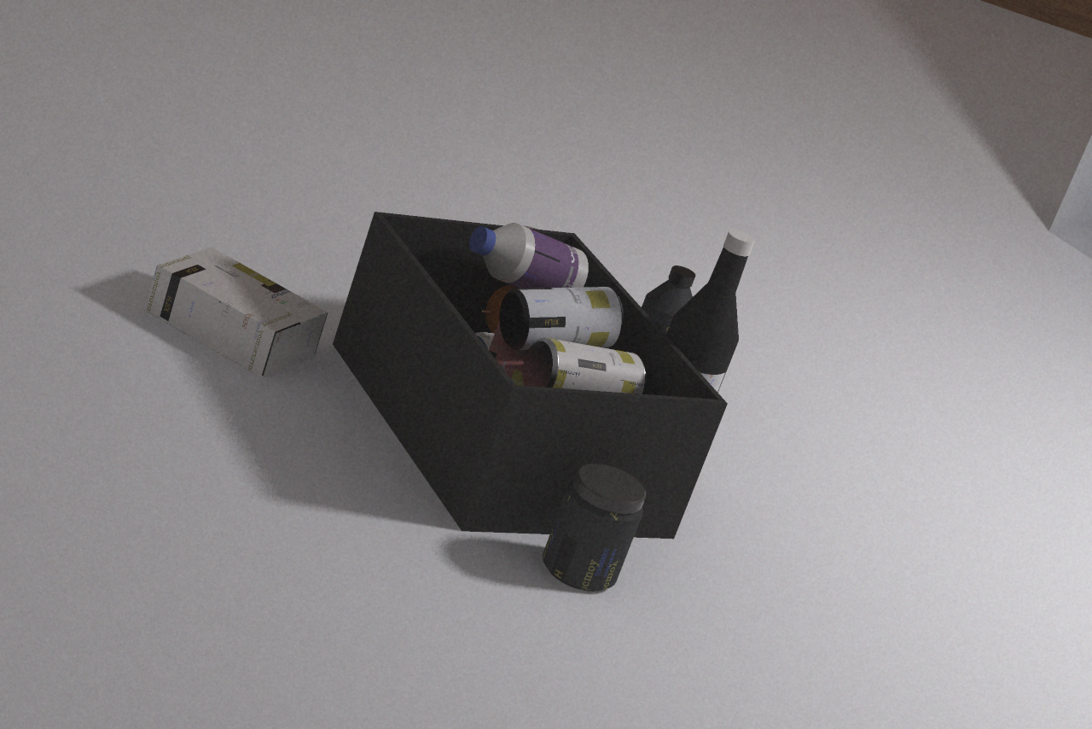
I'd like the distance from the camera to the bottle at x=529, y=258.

2.75 meters.

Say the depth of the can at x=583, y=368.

2.62 meters.

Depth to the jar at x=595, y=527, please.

2.46 meters.

